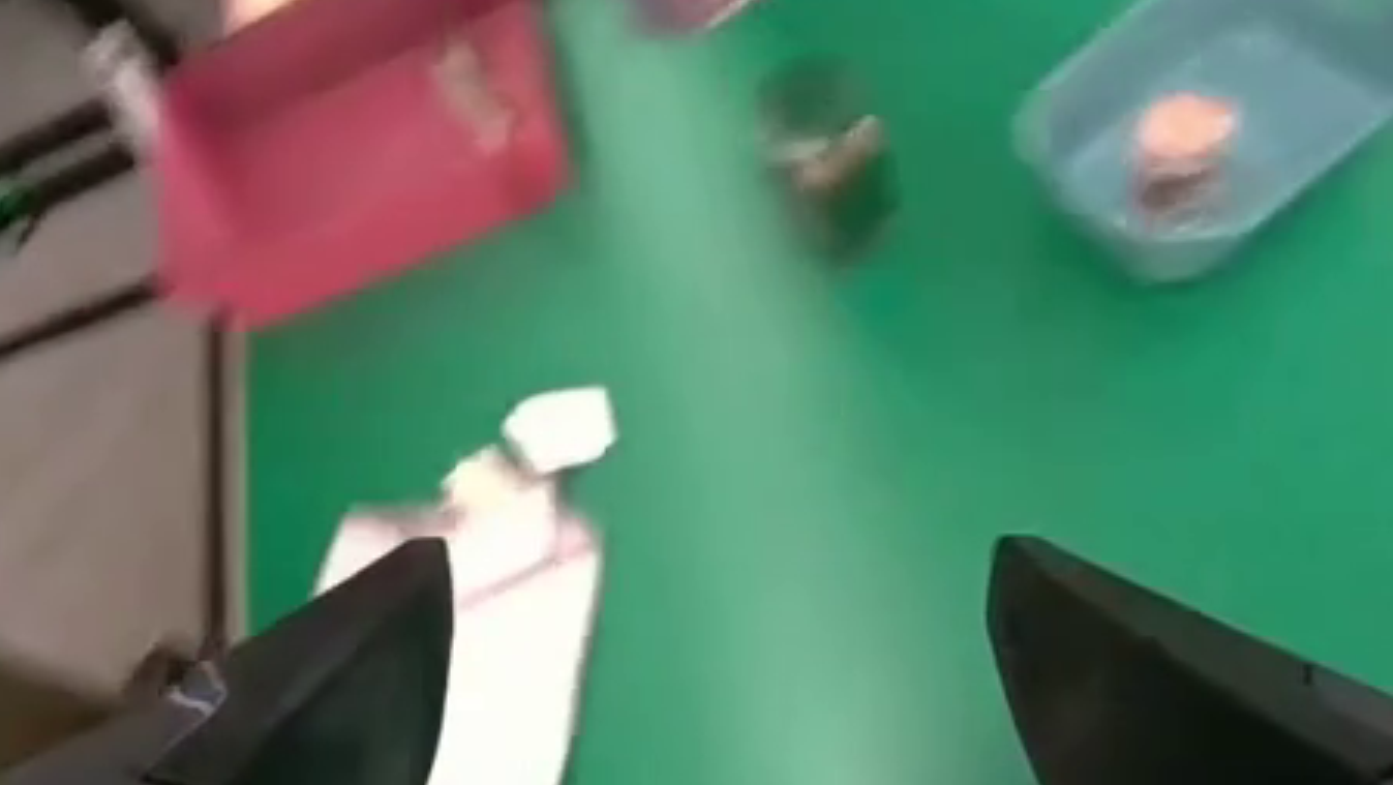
The true width of the pink tray is 10.2 inches.
Looking through the camera, the pink tray is about 26.0 inches away.
